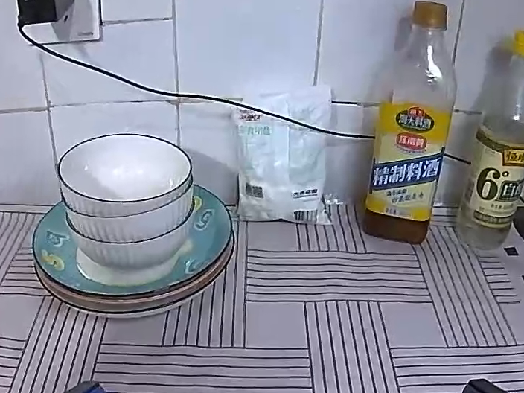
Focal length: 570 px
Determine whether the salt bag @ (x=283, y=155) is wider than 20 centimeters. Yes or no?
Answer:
no
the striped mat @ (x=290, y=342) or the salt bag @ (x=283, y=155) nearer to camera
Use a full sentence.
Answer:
The striped mat @ (x=290, y=342) and the salt bag @ (x=283, y=155) differ in depth, and the closer of them is the striped mat.
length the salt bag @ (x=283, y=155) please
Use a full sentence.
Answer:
Judging from the image, the salt bag @ (x=283, y=155) is about 13.5 centimeters long.
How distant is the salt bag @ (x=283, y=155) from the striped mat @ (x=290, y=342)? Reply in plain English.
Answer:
Straight-line distance, the striped mat @ (x=290, y=342) to the salt bag @ (x=283, y=155): 19.1 centimeters.
